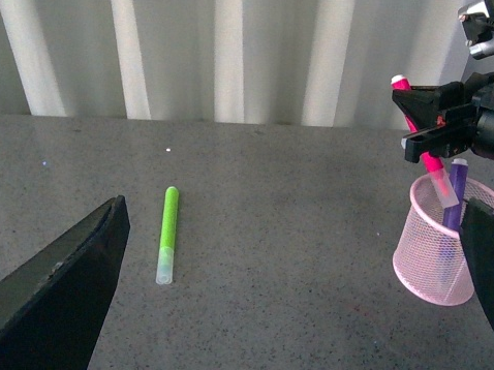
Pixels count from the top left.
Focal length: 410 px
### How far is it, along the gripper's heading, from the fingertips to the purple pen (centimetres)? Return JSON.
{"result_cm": 22.5}

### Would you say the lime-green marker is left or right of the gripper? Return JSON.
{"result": "left"}

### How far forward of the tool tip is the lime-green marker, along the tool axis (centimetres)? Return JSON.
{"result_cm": 25.5}

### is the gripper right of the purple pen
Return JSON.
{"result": false}

